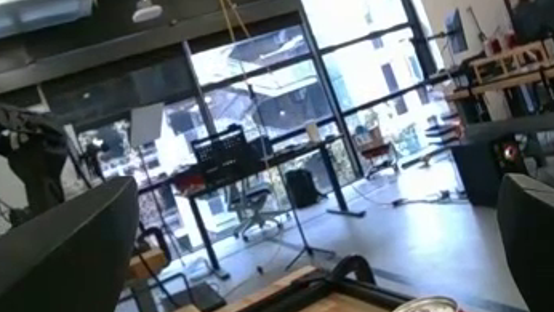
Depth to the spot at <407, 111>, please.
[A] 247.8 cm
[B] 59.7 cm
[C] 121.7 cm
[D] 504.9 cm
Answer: D
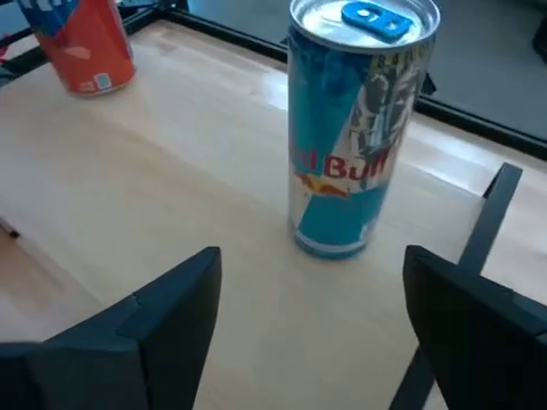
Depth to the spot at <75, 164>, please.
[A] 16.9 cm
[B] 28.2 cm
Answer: B
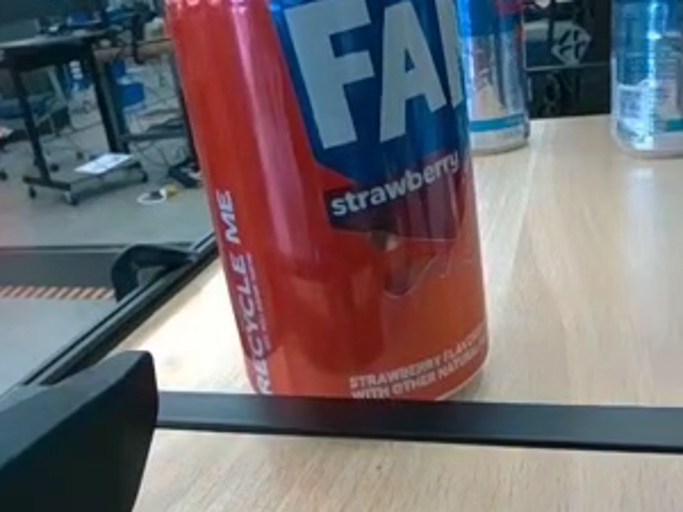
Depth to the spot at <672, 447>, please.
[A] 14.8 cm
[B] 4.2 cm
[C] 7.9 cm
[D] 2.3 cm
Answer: A
